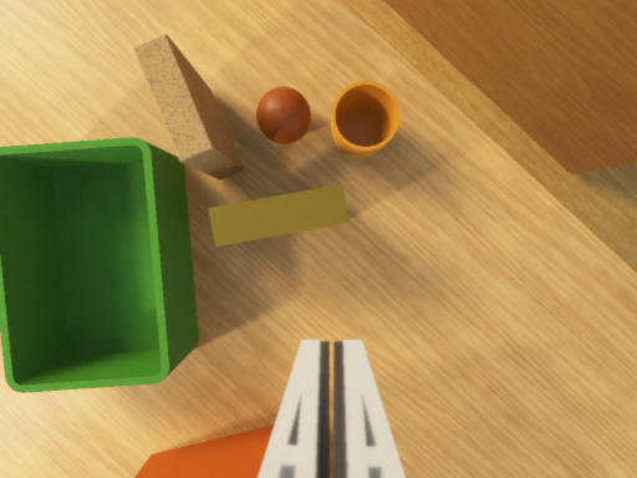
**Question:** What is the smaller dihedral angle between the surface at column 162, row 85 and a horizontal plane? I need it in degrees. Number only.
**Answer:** 0

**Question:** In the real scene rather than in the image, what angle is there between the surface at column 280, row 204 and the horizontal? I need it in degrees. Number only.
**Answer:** 0

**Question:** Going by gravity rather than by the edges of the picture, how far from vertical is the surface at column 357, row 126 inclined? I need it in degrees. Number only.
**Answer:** 90

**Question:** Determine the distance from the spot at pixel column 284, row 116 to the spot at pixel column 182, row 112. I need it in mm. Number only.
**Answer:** 77

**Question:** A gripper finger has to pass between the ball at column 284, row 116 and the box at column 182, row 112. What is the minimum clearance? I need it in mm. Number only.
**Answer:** 26

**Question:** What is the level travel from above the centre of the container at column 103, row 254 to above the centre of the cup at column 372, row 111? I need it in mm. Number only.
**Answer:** 224

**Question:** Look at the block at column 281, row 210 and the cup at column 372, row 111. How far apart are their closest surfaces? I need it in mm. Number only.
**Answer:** 29

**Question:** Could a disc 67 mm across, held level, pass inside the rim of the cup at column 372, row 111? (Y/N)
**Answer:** N

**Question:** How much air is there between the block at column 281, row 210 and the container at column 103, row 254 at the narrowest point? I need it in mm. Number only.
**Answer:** 39

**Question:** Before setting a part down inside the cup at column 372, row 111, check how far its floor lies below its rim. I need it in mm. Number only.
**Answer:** 46

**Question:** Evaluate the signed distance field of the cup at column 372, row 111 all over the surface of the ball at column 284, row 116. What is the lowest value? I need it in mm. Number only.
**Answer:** 16

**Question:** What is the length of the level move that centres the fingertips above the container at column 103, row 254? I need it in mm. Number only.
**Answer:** 168

